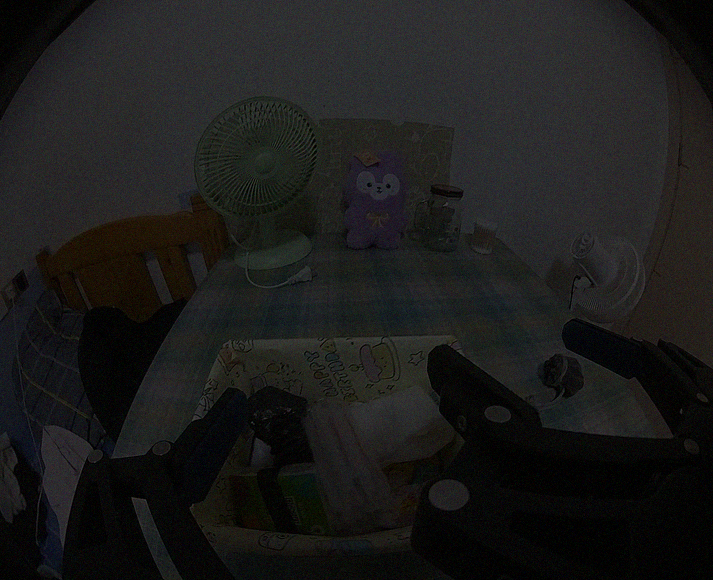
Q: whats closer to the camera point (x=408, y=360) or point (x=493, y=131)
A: That's point (x=408, y=360).
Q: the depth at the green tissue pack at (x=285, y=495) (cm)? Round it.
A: It's about 15 cm away.
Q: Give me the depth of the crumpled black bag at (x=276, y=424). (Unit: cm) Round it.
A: Somewhere near 20 cm.
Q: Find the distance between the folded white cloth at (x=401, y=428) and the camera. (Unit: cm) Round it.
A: I'd estimate 19 cm.
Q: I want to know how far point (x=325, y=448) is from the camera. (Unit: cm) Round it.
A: It's roughly 17 cm from the lens.
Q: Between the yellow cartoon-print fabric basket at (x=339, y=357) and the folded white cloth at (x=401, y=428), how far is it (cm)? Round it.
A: The distance is about 8 cm.
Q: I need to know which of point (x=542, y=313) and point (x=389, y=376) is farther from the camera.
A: Point (x=542, y=313) lies farther out.
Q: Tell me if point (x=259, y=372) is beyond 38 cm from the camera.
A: No
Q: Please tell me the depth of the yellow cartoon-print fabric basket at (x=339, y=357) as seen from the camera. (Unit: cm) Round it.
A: I'd say 22 cm.
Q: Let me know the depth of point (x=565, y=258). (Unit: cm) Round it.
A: It's roughly 74 cm from the lens.
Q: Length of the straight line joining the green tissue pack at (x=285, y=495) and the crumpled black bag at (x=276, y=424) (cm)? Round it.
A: 6 cm or so.
